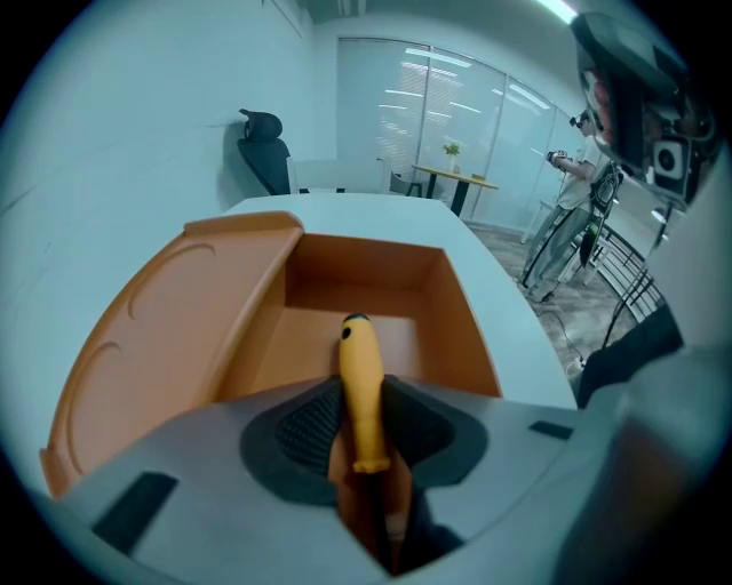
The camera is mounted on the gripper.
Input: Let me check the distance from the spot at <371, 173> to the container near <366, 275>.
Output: 0.516m.
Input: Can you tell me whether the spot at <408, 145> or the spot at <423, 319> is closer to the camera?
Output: The spot at <423, 319>.
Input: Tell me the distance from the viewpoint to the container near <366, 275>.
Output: 0.161m.
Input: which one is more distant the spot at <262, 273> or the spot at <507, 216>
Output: The spot at <507, 216>.
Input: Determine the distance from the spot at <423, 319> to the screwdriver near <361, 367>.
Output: 0.078m.
